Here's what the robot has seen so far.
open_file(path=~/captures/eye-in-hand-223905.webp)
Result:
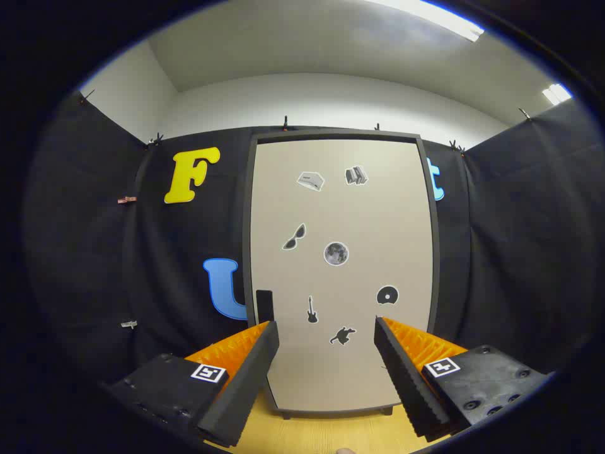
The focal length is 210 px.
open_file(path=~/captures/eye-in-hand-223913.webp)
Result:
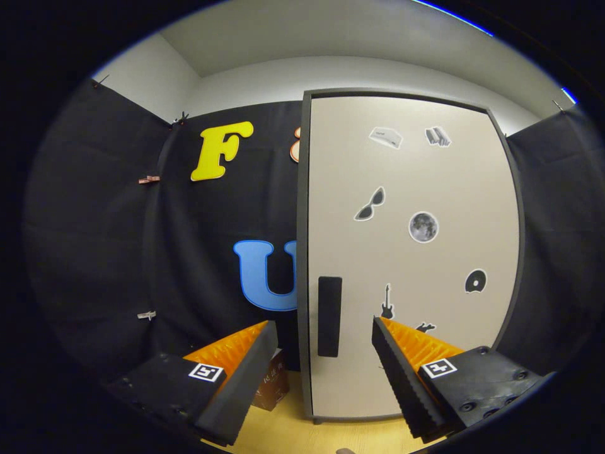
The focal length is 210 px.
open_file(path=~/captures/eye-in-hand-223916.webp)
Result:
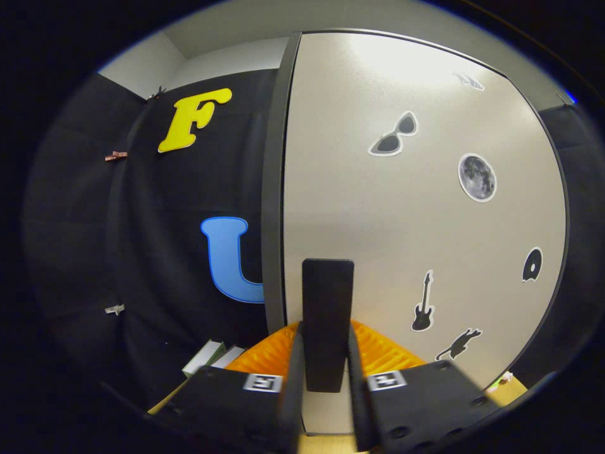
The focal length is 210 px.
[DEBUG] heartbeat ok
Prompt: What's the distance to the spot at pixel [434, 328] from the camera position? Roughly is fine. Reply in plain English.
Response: Looks like 12 centimetres.

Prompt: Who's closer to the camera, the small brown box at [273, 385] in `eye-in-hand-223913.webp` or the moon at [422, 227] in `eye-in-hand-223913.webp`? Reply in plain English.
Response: the moon

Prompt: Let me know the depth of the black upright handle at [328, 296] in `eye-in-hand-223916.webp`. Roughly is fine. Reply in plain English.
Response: Its depth is about 11 centimetres.

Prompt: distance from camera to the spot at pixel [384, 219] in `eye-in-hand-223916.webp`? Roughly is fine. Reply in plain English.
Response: The camera is 13 centimetres from the spot at pixel [384, 219] in `eye-in-hand-223916.webp`.

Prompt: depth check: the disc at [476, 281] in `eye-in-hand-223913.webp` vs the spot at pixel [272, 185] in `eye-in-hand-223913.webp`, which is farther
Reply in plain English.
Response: The spot at pixel [272, 185] in `eye-in-hand-223913.webp`, I'd say.

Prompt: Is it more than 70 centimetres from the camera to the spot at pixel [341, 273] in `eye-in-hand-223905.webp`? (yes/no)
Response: No

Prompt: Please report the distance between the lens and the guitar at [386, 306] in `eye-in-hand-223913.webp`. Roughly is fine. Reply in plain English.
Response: Depth: 24 centimetres.

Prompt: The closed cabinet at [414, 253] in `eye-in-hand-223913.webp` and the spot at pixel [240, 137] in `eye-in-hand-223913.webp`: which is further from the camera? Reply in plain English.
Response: The spot at pixel [240, 137] in `eye-in-hand-223913.webp` is farther.

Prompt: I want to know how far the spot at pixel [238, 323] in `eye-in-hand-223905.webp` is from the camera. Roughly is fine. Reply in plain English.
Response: 71 centimetres or so.

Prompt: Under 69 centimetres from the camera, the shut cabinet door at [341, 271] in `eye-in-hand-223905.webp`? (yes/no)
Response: Yes

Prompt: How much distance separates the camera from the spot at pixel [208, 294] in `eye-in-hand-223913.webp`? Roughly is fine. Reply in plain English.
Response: 69 centimetres, roughly.

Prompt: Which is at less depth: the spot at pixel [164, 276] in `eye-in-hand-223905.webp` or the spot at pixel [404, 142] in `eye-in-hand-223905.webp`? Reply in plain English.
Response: The spot at pixel [404, 142] in `eye-in-hand-223905.webp` is nearer.

